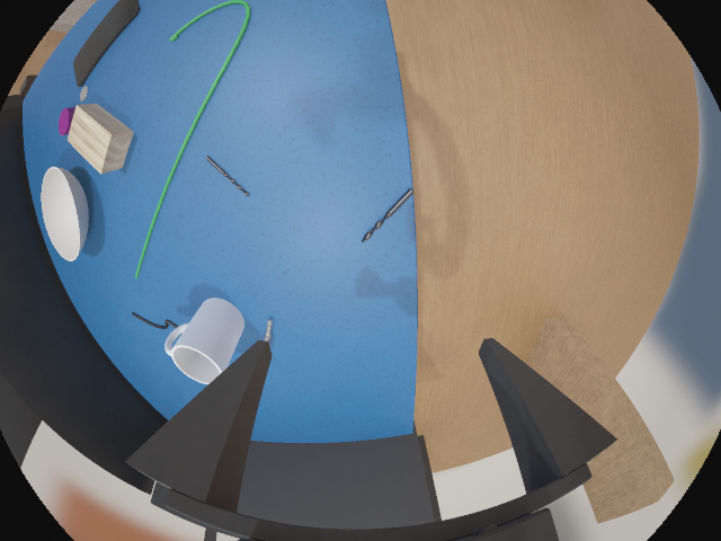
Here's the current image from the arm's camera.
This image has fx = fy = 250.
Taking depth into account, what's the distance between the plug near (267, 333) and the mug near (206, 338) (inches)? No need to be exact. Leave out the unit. 4
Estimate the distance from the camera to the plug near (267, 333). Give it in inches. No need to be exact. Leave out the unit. 12
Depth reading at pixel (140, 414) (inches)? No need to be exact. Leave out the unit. 17
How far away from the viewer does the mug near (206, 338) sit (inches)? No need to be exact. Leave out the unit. 9
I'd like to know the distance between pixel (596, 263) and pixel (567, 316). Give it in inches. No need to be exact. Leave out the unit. 17
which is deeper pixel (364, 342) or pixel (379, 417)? pixel (379, 417)
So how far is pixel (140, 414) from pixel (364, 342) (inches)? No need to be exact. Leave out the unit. 29
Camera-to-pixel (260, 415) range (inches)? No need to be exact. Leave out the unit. 17
